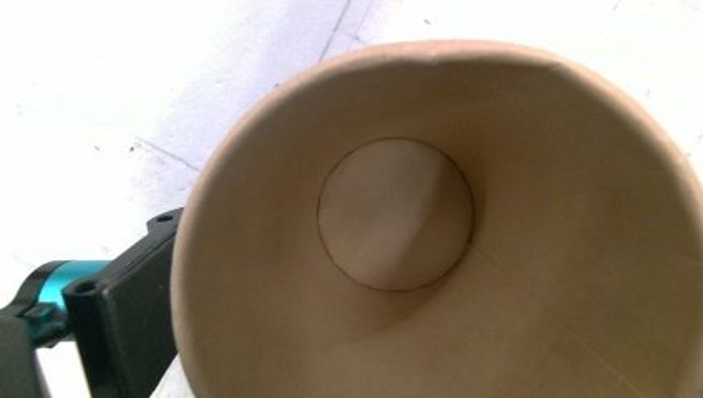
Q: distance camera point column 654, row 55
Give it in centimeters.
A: 11.7 centimeters
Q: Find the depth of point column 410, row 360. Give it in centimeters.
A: 7.4 centimeters
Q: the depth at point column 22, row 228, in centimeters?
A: 13.4 centimeters
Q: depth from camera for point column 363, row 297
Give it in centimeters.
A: 9.1 centimeters
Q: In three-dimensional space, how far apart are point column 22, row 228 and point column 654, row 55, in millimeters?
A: 231 millimeters
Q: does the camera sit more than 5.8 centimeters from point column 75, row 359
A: Yes
